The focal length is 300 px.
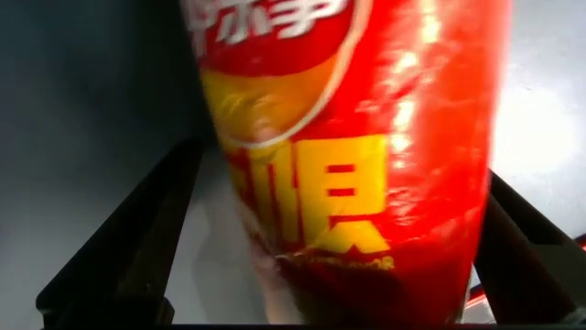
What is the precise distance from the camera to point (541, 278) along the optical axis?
7.2cm

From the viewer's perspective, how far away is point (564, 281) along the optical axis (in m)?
0.068

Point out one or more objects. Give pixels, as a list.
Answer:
- can (348, 137)
